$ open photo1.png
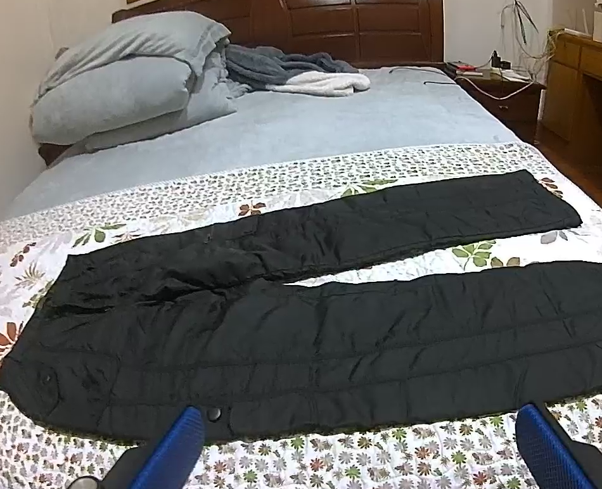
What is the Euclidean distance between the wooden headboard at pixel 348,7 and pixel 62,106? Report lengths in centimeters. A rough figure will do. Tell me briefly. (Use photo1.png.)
About 146 centimetres apart.
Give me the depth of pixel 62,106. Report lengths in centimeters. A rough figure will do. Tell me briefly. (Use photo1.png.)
I'd say 122 centimetres.
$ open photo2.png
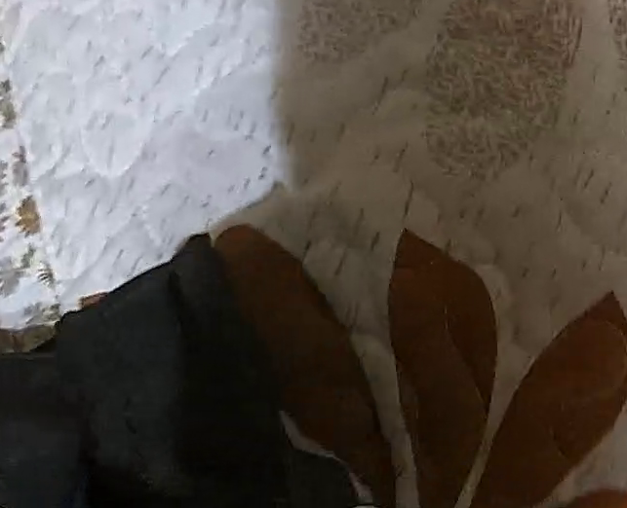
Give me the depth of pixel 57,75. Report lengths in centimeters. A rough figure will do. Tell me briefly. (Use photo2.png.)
I'd say 17 centimetres.
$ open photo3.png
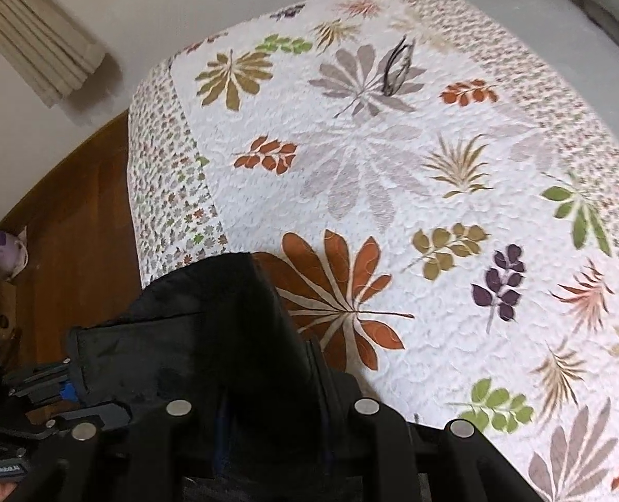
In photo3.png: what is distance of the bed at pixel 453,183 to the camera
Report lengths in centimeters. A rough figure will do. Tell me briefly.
The depth is 35 centimetres.
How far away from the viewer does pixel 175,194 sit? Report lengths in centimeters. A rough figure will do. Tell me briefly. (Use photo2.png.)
Around 15 centimetres.
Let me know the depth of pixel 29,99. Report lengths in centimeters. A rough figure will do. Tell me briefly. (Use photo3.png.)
About 75 centimetres from the camera.
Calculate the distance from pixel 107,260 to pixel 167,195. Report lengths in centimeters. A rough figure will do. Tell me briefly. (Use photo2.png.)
It's about 3 centimetres.
